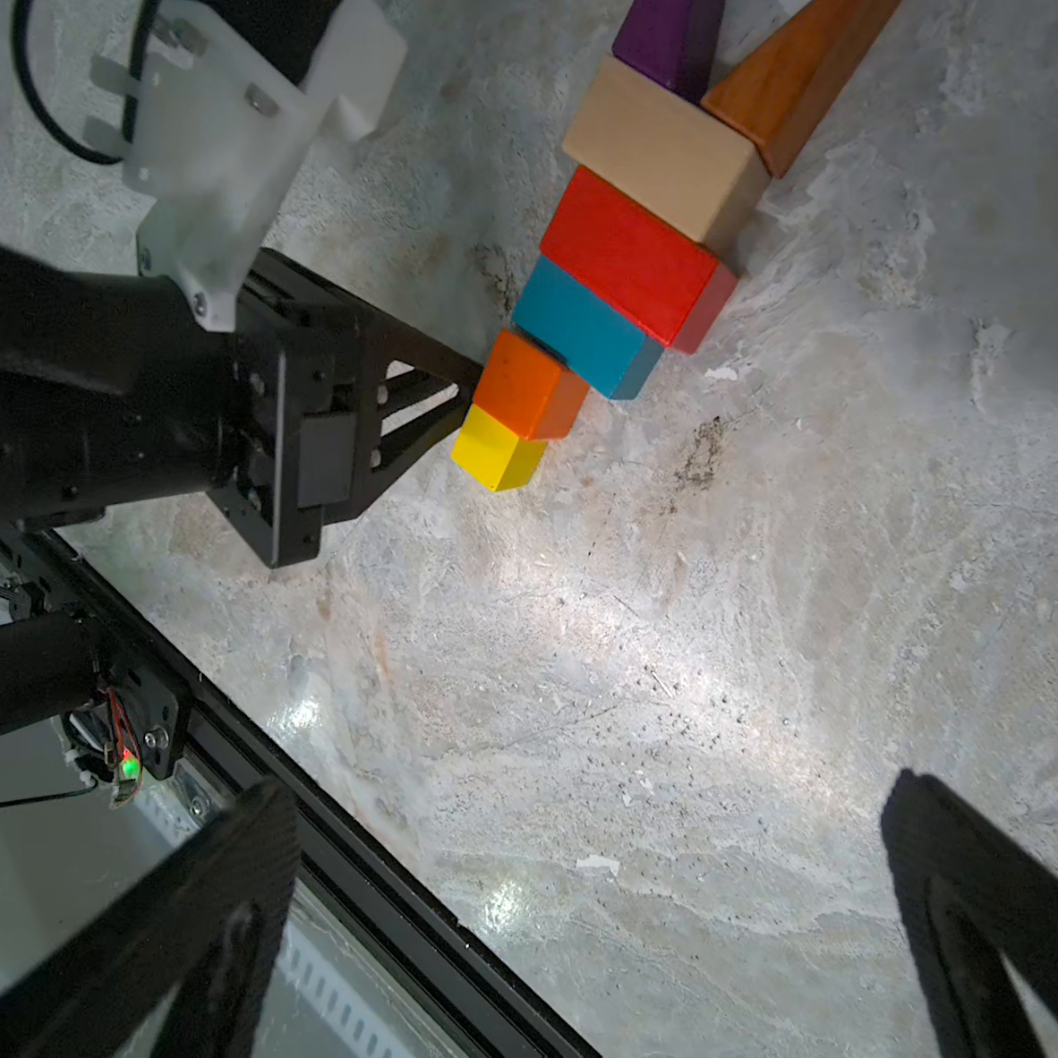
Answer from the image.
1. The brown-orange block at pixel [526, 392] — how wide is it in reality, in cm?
about 3.8 centimetres
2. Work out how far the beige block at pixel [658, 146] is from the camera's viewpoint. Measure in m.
about 0.189 metres
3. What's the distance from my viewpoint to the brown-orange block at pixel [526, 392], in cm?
about 22.0 centimetres
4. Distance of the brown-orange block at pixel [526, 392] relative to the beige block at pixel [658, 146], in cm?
about 8.5 centimetres
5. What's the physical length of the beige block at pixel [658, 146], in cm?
about 6.4 centimetres
